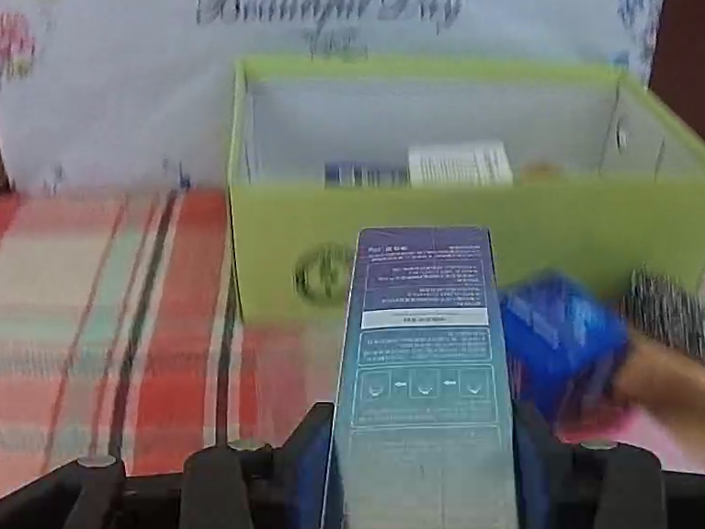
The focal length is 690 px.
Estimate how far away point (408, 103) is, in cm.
46.8
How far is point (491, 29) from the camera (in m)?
0.457
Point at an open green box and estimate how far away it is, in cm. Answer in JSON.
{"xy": [601, 228], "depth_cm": 36.4}
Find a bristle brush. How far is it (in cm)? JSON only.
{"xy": [686, 331], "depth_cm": 34.8}
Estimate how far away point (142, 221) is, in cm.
43.1
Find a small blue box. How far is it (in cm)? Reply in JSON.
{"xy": [562, 340], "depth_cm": 30.0}
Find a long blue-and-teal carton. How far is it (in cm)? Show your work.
Pixel: (424, 363)
Opposite edges: (335, 422), (512, 412)
Apparent size = √((512 - 335)² + (422 - 412)²) = 177 px
Real size ≈ 3.5 cm
Depth = focal length · real size / apparent size = 690 · 3.5 / 177 = 13.6 cm
